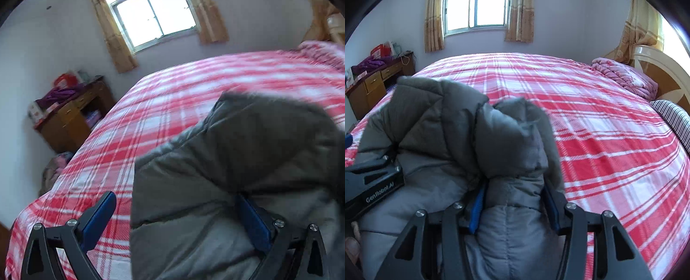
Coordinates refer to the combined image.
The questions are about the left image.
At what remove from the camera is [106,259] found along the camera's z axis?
0.13 m

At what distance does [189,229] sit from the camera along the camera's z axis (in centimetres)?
8.5

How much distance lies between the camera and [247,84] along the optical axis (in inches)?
15.85

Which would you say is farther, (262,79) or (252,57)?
(252,57)

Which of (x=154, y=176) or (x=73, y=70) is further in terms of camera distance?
(x=73, y=70)

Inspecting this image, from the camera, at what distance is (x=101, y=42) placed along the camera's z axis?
1624 mm

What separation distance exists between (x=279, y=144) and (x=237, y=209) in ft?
0.18

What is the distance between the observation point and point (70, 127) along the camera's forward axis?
1274mm

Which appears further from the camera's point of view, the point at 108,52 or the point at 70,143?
the point at 108,52

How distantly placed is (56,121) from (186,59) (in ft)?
5.86

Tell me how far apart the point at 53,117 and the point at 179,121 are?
4.863 feet

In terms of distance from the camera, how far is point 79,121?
140.3 cm

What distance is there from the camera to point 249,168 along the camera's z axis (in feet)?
0.30

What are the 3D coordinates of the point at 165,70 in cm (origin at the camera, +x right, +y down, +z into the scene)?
(-6.1, -58.2, 111.4)

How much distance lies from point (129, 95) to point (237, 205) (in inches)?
32.56

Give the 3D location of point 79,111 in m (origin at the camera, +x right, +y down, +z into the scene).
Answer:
(-1.082, -0.350, 1.420)

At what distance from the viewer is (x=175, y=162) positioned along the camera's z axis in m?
0.12
